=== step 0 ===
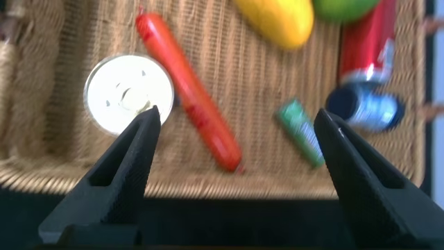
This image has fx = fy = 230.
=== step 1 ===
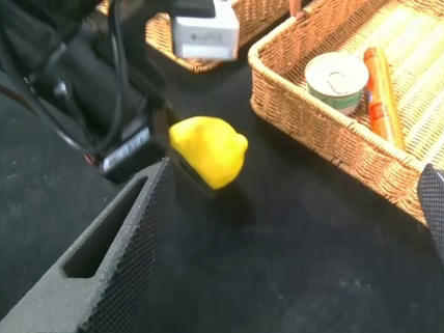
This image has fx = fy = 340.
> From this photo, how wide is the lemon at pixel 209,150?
6.5 centimetres
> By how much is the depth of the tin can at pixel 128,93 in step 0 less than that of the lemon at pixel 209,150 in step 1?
9.9 centimetres
